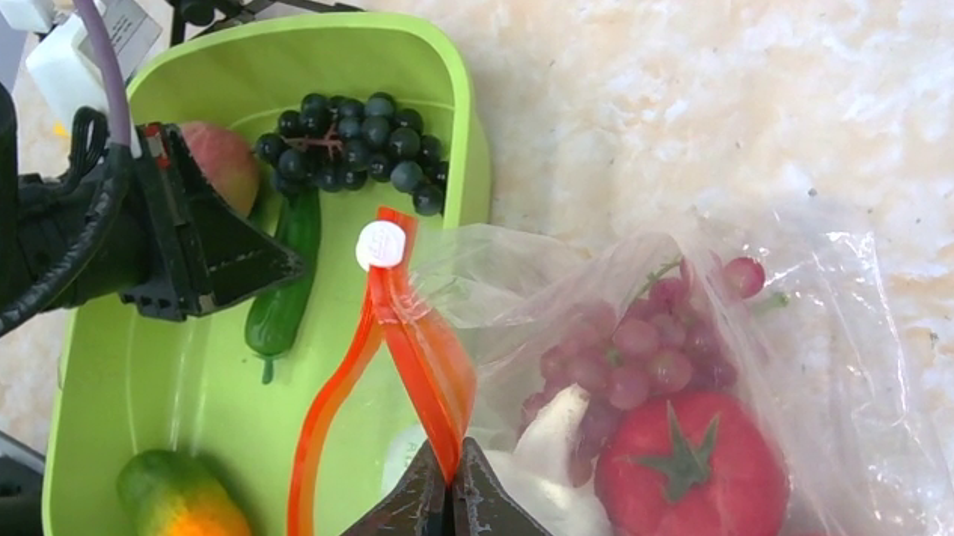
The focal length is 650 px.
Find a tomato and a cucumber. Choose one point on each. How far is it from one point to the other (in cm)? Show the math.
Tomato: at (692, 482), depth ≈ 26.5 cm
Cucumber: at (275, 313), depth ≈ 41.9 cm
Difference in the image plane ≈ 23.0 cm
Depth difference = 41.9 - 26.5 = 15.4 cm
Total distance = sqrt(difference in the image plane^2 + depth difference^2) = sqrt(23.0^2 + 15.4^2) = 27.7 cm
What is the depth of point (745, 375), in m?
0.291
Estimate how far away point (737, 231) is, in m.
0.321
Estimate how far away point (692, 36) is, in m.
0.341
